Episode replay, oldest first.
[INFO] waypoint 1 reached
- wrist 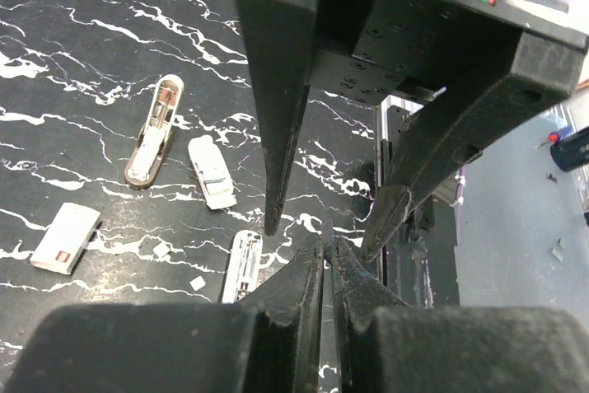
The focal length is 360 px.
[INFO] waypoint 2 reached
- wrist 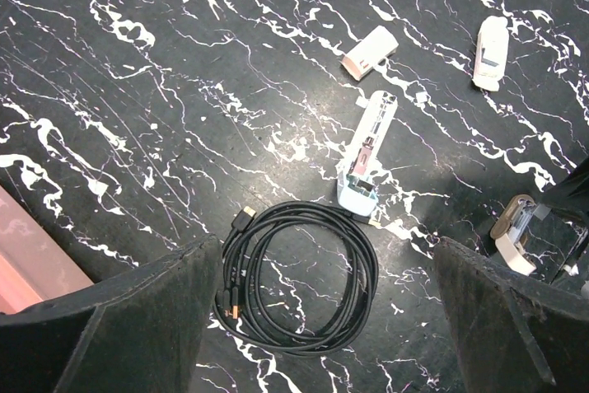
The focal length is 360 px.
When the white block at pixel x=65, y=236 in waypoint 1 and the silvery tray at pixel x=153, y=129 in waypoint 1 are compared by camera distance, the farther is the silvery tray.
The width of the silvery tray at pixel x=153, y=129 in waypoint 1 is 2.6 cm.
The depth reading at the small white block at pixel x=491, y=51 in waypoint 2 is 39.3 cm.
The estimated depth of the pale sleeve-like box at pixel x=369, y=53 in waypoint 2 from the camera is 36.8 cm.
